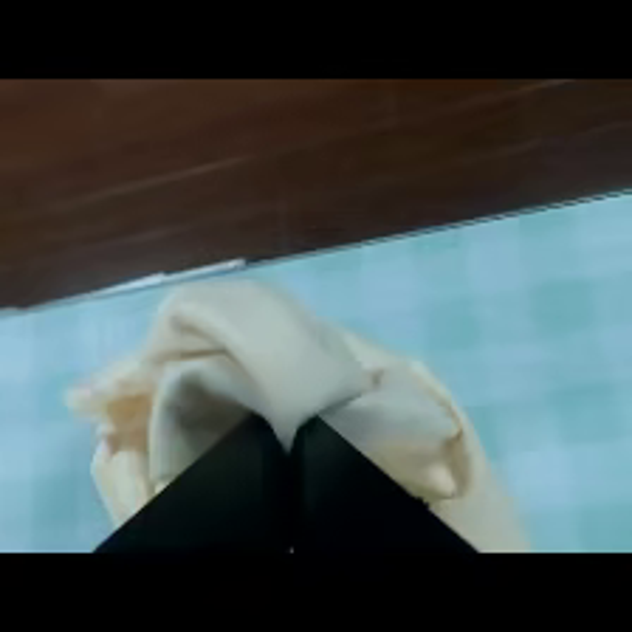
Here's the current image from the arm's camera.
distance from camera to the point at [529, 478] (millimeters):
456
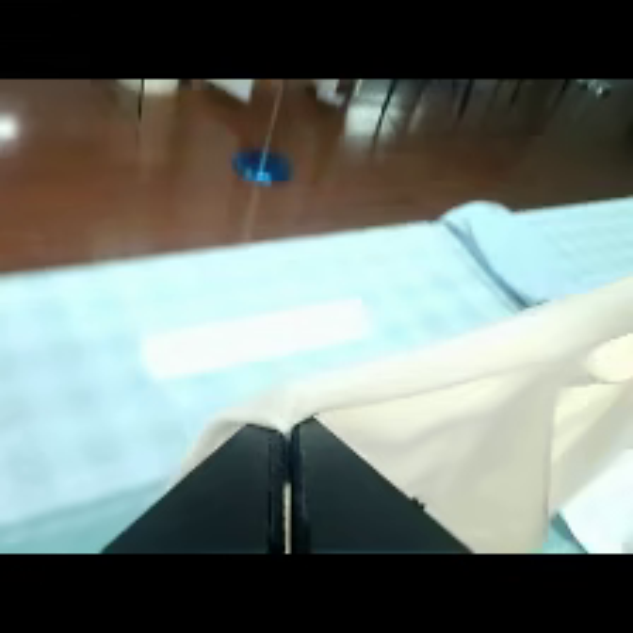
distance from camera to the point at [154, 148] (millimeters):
2412
